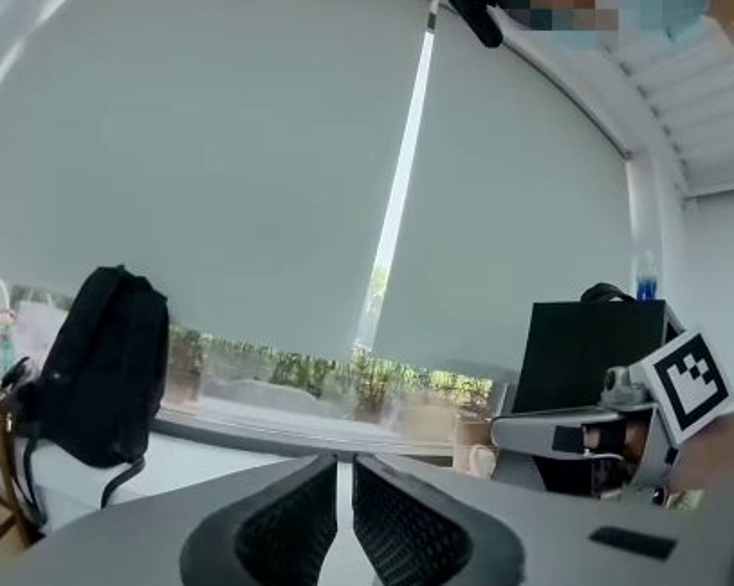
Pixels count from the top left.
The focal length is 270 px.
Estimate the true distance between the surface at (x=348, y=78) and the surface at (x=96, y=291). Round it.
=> roughly 103 centimetres
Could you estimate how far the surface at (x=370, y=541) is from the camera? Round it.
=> The surface at (x=370, y=541) sits about 8 centimetres away.
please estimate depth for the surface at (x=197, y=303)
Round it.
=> Approximately 66 centimetres.
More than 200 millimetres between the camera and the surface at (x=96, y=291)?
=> Yes.
